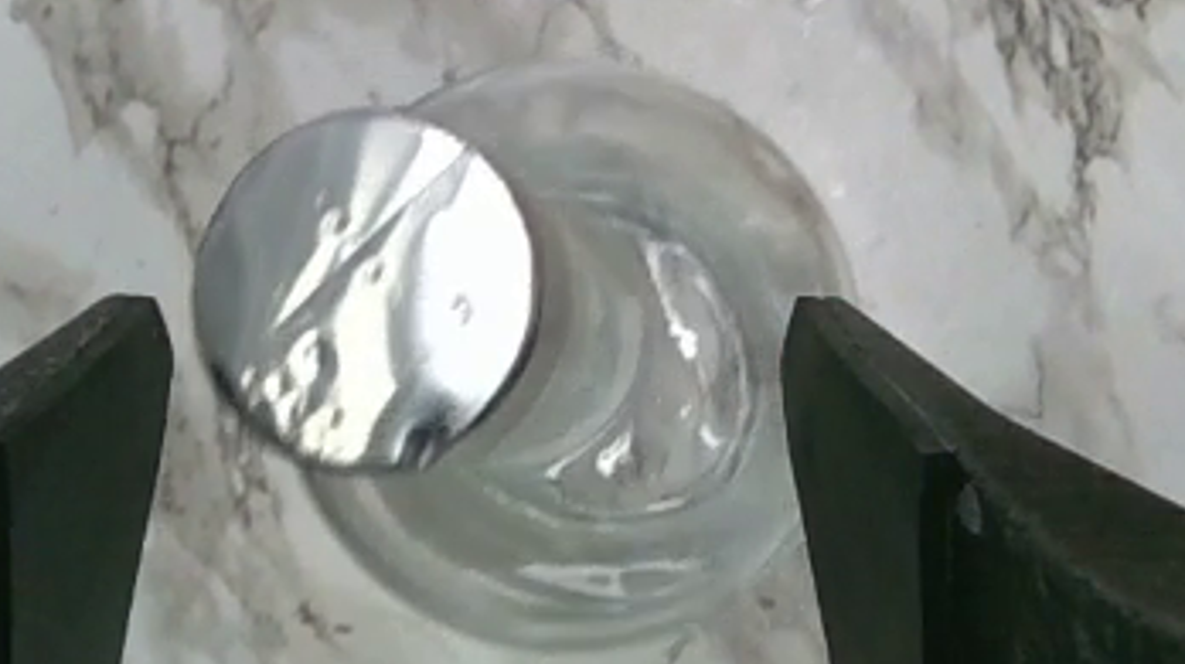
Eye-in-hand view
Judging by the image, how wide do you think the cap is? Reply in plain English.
I'd say 3.0 cm.
